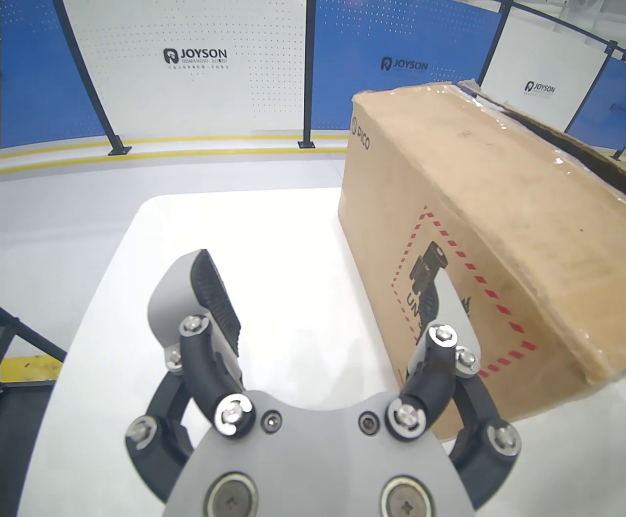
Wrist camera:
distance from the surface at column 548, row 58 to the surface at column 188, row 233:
3184 mm
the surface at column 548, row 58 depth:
1780 mm
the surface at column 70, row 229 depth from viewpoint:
1148 mm
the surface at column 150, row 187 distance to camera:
1448 mm
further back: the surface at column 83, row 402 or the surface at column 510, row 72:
The surface at column 510, row 72
